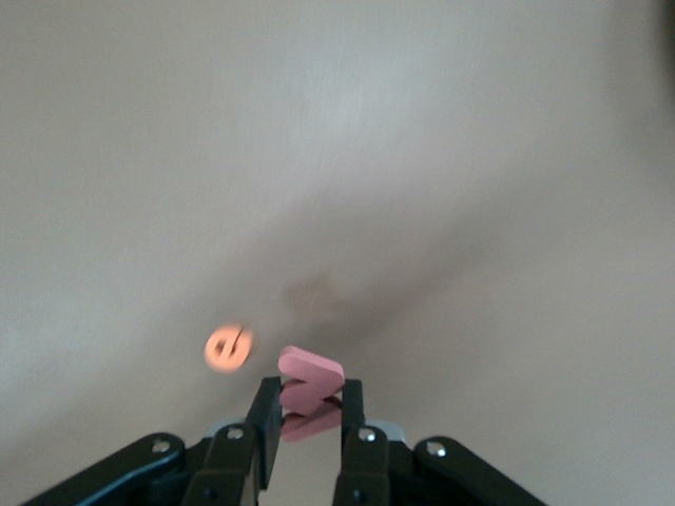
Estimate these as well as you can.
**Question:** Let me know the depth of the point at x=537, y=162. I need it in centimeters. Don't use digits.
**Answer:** Twenty-three centimetres.

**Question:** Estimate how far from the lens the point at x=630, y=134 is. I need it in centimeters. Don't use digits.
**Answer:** Twenty-three centimetres.

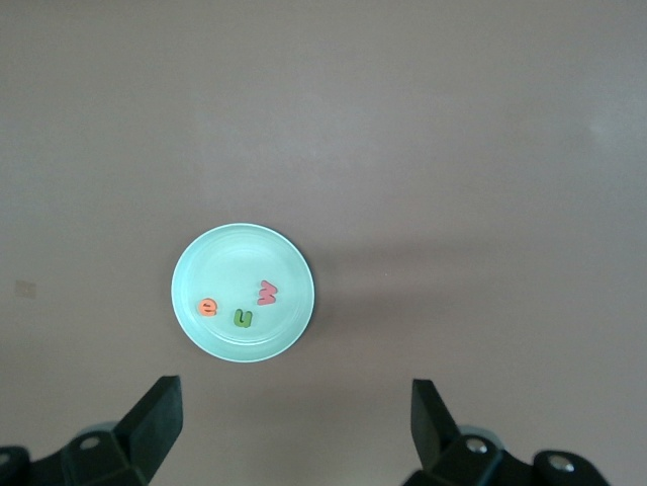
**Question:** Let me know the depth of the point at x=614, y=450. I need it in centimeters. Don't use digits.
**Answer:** Fifty-nine centimetres.

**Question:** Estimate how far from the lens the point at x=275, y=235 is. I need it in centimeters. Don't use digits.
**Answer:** Fifty-four centimetres.

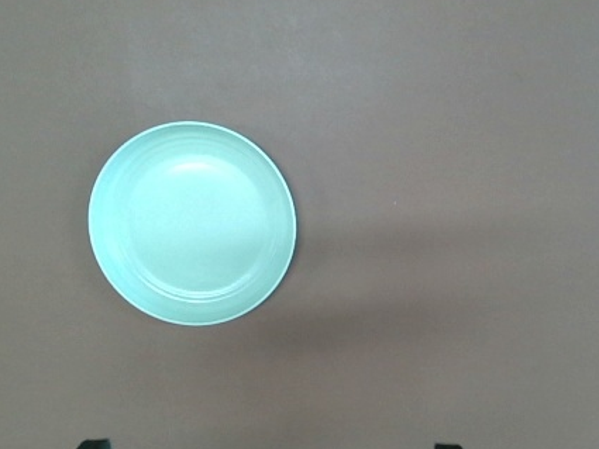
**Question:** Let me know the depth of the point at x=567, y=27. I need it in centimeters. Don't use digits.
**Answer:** Fifty-two centimetres.

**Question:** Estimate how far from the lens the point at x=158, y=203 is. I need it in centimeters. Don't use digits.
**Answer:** Fifty-five centimetres.

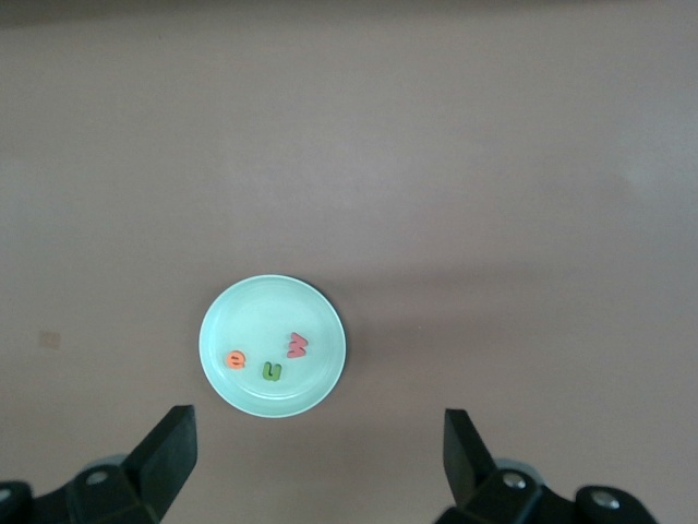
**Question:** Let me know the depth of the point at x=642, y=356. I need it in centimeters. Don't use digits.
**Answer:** Fifty-nine centimetres.

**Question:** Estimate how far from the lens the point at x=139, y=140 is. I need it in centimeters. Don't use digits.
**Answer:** Fifty-seven centimetres.

